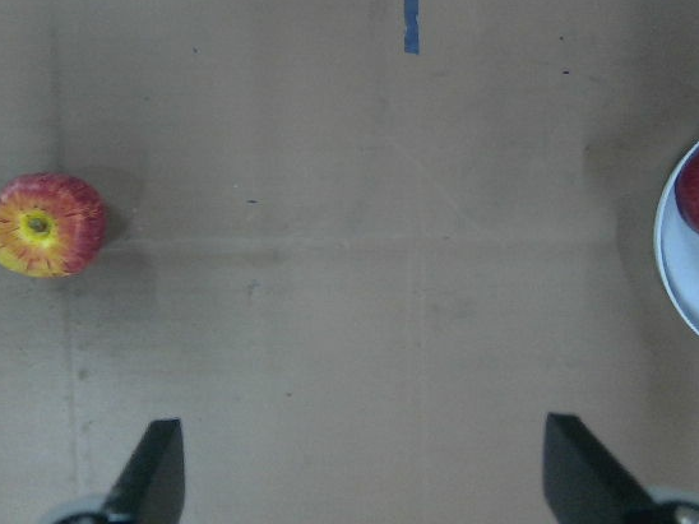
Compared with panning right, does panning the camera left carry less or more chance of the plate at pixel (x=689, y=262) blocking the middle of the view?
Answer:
less
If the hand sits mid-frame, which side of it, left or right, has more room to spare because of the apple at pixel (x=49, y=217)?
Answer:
right
